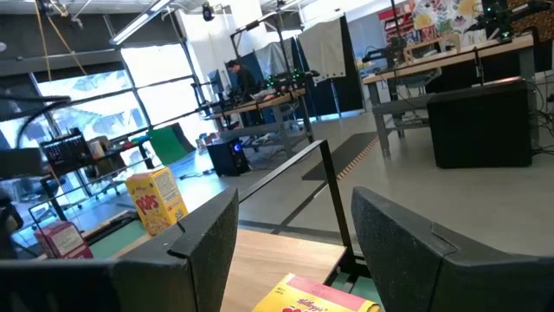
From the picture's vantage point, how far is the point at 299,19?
407.6cm

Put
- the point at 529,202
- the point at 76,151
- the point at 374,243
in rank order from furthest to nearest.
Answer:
the point at 76,151
the point at 529,202
the point at 374,243

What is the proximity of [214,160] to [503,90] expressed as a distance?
293.6 cm

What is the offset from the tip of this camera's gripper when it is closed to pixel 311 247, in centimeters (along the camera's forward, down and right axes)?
(24.8, 9.6, 3.3)

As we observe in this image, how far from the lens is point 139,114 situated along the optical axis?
4.580m

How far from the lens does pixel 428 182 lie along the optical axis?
2.067 meters

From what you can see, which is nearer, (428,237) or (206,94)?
(428,237)

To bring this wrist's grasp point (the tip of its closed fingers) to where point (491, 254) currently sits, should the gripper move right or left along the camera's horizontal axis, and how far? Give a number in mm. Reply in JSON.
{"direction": "right", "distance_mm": 35}

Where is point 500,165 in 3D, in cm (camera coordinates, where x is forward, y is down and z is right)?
(205.6, 6.6, 165.6)

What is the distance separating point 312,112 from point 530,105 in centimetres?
279.0

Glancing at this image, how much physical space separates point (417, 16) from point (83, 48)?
14.870 feet

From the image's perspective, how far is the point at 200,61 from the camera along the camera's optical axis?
15.630ft

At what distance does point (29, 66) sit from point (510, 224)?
544.2 centimetres

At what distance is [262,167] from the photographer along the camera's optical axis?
132.47 inches

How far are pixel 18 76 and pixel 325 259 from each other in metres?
5.075

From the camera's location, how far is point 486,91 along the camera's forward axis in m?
1.919

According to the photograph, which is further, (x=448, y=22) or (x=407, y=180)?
(x=448, y=22)

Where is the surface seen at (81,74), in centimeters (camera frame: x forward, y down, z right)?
(416.8, -122.5, -291.3)

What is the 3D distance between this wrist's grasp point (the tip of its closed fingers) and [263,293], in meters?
0.229

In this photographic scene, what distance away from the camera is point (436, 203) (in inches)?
71.10

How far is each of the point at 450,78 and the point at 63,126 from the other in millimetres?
4877

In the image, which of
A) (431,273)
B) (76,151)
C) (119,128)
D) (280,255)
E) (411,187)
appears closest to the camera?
(431,273)

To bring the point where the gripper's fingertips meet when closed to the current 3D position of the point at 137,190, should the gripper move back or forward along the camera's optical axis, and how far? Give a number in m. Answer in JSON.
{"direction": "forward", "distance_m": 0.380}

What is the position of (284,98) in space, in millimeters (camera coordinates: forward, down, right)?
(3068, -637, 85)

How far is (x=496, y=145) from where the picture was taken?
6.636 feet

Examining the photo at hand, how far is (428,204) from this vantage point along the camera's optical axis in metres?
1.815
